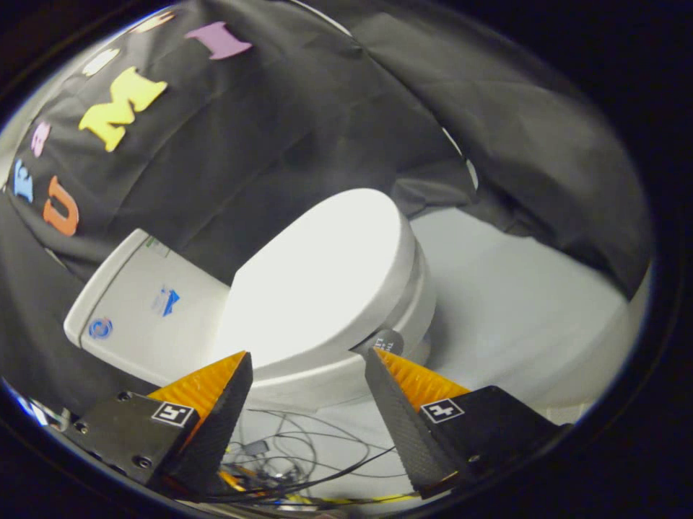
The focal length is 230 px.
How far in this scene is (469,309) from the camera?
60.6 cm

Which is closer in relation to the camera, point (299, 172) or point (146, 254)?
point (146, 254)

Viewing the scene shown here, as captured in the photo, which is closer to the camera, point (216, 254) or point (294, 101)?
point (294, 101)

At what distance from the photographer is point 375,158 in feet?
3.035

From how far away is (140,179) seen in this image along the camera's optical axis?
611 millimetres

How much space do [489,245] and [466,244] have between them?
0.094m

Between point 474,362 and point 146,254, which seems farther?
point 474,362

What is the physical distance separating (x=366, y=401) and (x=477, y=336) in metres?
0.360

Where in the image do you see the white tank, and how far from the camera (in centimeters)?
(145,307), 33.1 centimeters

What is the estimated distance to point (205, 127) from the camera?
62.2 cm

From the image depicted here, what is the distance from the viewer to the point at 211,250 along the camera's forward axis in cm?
95.4

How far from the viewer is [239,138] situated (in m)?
0.713

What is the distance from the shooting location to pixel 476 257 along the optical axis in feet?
2.415

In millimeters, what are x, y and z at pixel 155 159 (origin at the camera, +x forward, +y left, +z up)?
(598, 732, 473)

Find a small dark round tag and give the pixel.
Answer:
(385, 339)

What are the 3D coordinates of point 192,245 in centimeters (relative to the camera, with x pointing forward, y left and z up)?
(89.8, 70.1, 7.9)

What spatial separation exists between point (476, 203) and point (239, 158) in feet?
3.305

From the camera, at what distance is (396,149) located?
86.5 cm

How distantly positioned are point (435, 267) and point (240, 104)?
101.5 cm
